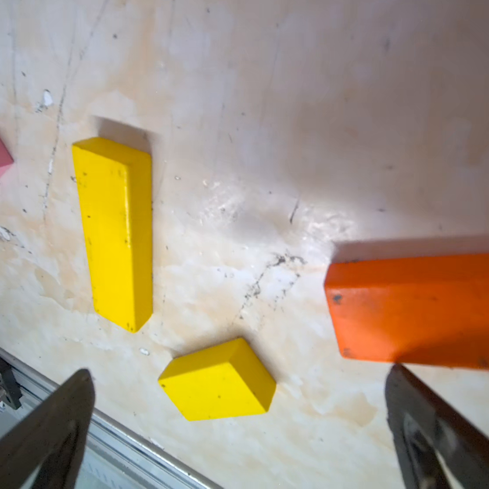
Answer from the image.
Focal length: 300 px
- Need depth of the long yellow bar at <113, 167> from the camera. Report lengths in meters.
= 0.113
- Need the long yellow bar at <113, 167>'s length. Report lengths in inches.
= 3.5
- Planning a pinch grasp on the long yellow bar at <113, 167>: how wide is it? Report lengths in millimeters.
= 32
